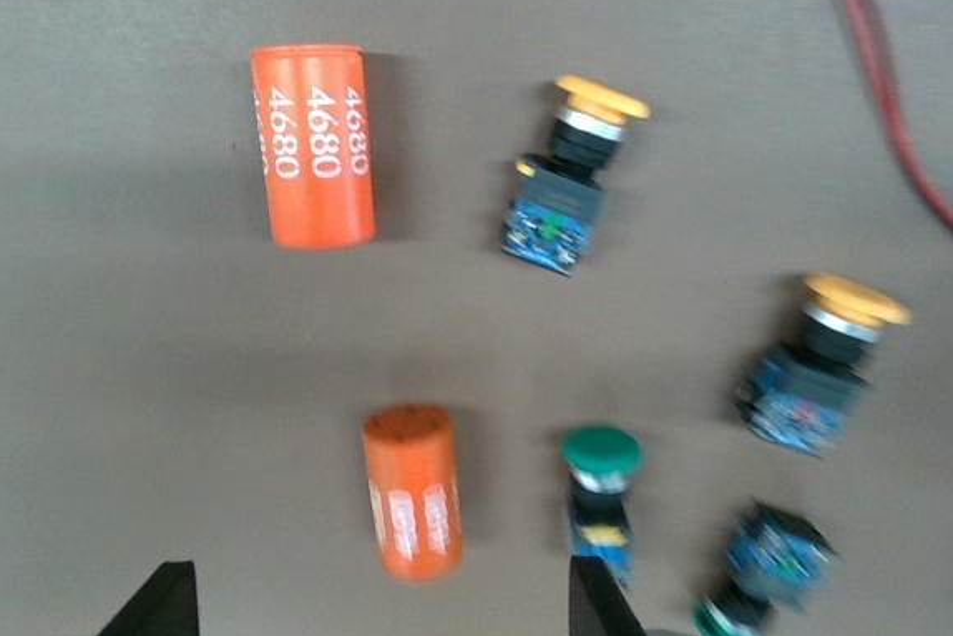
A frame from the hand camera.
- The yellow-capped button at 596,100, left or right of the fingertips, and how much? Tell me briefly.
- For the yellow-capped button at 596,100: 7.8 cm to the right.
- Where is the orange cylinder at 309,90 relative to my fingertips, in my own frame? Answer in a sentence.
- The fingertips need to go 3.7 cm to the left, 15.0 cm up and 10.6 cm forward.
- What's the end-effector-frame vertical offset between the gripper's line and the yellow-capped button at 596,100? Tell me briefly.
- 14.5 cm up in the wrist view.
